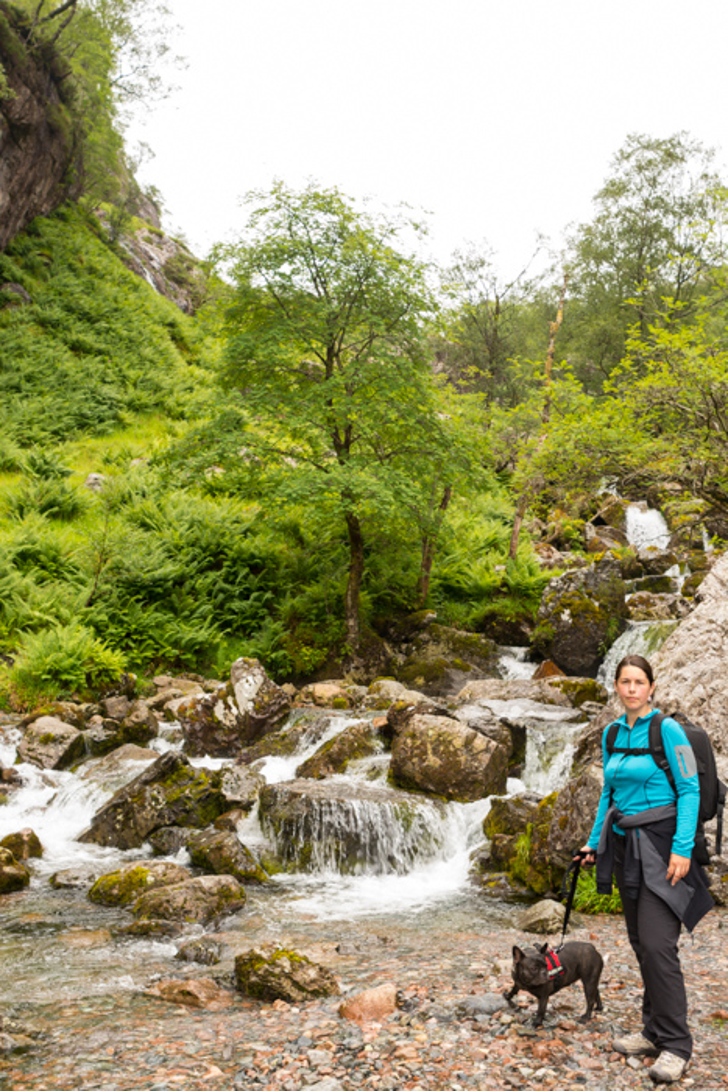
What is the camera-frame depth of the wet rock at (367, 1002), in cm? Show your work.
Edge pixels: (338, 1013), (397, 996)
Actual size parallel to the image plane: about 37.2 cm
Apparent size = sqrt((397 - 338)^2 + (1013 - 996)^2) = 61 px
Focal length: about 680 px
Depth = focal length * actual size / apparent size = 680 * 37.2 / 61 = 414.7 cm
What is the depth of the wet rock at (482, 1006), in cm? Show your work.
Edge pixels: (456, 1006), (508, 1003)
Actual size parallel to the image plane: about 30.5 cm
Apparent size = sqrt((508 - 456)^2 + (1006 - 1003)^2) = 52 px
Depth = focal length * actual size / apparent size = 680 * 30.5 / 52 = 398.8 cm
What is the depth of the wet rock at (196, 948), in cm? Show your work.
Edge pixels: (179, 945), (222, 953)
Actual size parallel to the image plane: about 33.9 cm
Apparent size = sqrt((222 - 179)^2 + (953 - 945)^2) = 44 px
Depth = focal length * actual size / apparent size = 680 * 33.9 / 44 = 523.9 cm
